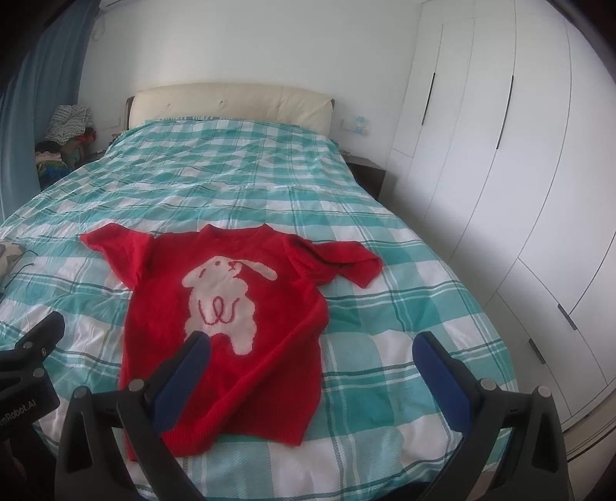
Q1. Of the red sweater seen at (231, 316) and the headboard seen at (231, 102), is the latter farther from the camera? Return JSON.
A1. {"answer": true}

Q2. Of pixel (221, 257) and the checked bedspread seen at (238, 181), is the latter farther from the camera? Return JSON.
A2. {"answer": true}

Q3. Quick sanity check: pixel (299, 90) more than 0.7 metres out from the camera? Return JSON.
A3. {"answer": true}

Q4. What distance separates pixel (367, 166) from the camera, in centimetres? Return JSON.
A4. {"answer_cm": 164.8}

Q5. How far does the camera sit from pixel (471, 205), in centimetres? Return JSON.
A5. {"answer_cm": 108.0}

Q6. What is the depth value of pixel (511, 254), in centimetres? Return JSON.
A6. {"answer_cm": 81.2}

